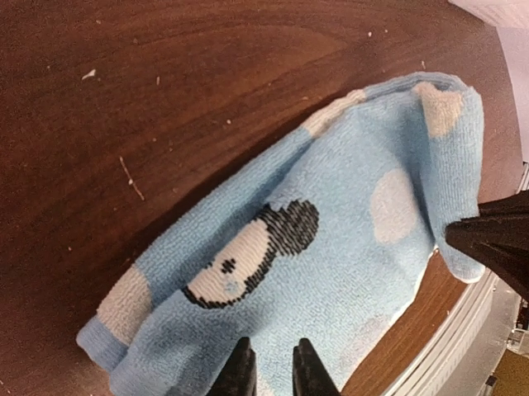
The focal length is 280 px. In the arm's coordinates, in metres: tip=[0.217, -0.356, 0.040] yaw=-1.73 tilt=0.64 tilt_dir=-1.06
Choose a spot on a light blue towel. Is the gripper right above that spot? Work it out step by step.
Light blue towel: at (311, 245)
Where the gripper would land: (256, 333)
Offset right in the picture ≈ 0.027 m
Offset up in the picture ≈ 0.036 m
Picture right, in the arm's axes = (cos(yaw), sin(yaw)) = (cos(-1.73), sin(-1.73)) = (-0.159, -0.987)
Picture up, in the arm's axes = (-sin(yaw), cos(yaw)) = (0.987, -0.159)
Move = offset right * picture right + offset up * picture up = 0.027 * (-0.159, -0.987) + 0.036 * (0.987, -0.159) = (0.031, -0.032) m
New position = tip + move = (0.217, -0.356) + (0.031, -0.032) = (0.248, -0.388) m
Distance to move = sqrt(0.031^2 + (-0.032)^2) = 0.045 m
Lined up (within 0.02 m)? 0.045 >= 0.02, so no
